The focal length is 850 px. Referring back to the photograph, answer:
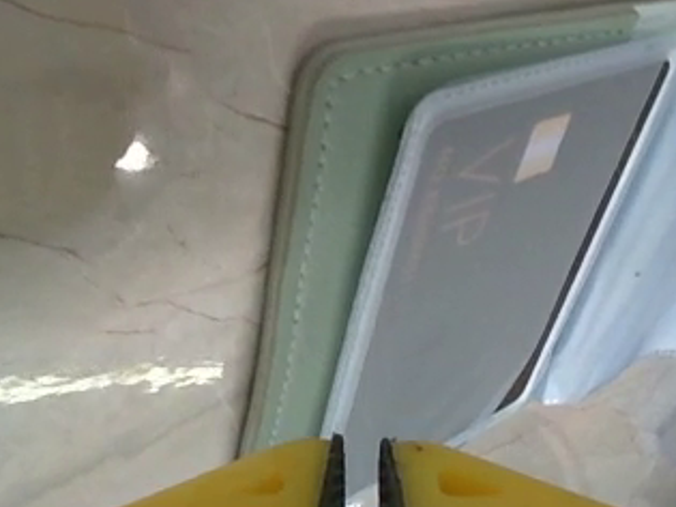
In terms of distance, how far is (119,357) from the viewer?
0.368 ft

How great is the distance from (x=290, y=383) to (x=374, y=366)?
1.5 cm

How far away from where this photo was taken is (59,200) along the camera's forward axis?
0.295ft

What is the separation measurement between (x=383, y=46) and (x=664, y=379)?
0.209 m

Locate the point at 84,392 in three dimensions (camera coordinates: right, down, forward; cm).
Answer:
(-3.3, 1.8, 11.3)

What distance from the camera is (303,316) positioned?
0.405ft

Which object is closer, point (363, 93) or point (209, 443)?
point (363, 93)

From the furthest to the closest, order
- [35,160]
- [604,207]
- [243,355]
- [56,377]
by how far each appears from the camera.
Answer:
1. [604,207]
2. [243,355]
3. [56,377]
4. [35,160]

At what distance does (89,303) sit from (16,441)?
0.075 ft

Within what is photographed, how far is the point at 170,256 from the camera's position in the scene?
0.105 m

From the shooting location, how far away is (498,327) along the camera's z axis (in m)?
0.158

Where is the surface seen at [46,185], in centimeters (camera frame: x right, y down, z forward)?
(-3.0, -0.7, 8.8)

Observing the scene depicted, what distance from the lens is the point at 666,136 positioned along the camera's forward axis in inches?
5.90

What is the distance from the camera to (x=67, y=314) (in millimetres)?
102

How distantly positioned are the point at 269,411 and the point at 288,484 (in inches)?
2.21

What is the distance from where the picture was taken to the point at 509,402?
0.187 meters

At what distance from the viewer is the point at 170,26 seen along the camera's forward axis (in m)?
0.084

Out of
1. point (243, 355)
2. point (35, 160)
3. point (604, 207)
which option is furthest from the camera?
point (604, 207)

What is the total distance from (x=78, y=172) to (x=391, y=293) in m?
0.054

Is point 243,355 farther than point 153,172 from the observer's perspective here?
Yes

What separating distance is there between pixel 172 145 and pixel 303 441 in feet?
0.115

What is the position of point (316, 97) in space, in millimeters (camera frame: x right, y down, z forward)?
(-3, -19, 101)

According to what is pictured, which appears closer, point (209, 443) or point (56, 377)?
point (56, 377)
